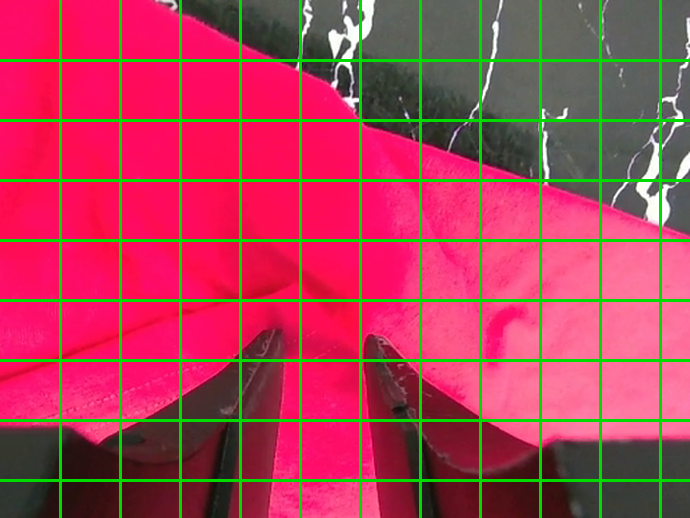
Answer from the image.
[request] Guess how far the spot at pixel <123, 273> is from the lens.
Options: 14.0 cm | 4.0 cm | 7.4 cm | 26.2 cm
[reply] 14.0 cm
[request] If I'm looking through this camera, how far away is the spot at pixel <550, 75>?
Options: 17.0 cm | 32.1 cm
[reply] 17.0 cm
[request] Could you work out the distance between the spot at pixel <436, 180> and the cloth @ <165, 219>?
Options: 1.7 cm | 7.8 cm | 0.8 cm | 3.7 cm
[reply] 7.8 cm
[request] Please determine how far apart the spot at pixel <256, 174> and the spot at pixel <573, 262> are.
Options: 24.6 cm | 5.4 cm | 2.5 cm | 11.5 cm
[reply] 11.5 cm
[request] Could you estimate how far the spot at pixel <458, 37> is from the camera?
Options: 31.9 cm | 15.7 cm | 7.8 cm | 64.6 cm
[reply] 15.7 cm
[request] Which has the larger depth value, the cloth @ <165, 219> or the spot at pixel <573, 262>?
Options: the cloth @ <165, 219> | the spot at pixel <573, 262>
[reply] the spot at pixel <573, 262>
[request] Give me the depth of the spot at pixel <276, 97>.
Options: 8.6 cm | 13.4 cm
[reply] 13.4 cm
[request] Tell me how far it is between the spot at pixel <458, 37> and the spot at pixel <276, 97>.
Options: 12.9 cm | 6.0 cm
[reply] 6.0 cm
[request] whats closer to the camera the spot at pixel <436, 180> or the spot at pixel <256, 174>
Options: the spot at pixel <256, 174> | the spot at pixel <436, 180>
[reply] the spot at pixel <256, 174>
